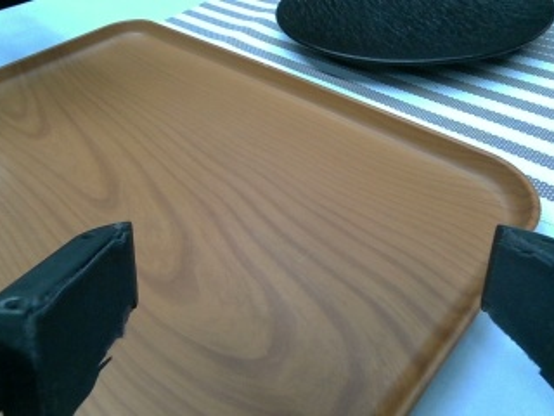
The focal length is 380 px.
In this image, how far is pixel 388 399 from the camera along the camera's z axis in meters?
0.12

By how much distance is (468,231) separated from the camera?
0.550 ft

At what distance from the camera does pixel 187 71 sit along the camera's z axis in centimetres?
29.6

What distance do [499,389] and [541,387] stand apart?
13 millimetres

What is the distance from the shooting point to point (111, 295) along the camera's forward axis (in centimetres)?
7.6

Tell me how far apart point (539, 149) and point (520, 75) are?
8.3 cm

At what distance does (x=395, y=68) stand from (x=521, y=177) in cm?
13.9

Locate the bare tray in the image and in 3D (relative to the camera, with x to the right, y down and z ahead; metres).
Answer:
(251,174), at (-0.014, -0.019, 0.207)

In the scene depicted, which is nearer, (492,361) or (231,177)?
(492,361)

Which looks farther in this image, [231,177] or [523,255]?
[231,177]

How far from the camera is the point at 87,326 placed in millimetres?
67

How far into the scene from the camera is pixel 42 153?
0.782 feet

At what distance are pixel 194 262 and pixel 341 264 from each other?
6.5 cm

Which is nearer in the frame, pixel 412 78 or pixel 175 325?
pixel 175 325

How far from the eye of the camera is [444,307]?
144 millimetres

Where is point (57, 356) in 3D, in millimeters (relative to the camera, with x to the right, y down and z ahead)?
(-35, 24, 60)

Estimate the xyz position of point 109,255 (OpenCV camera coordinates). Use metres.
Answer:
(-0.034, 0.010, 0.075)

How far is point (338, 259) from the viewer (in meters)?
0.16
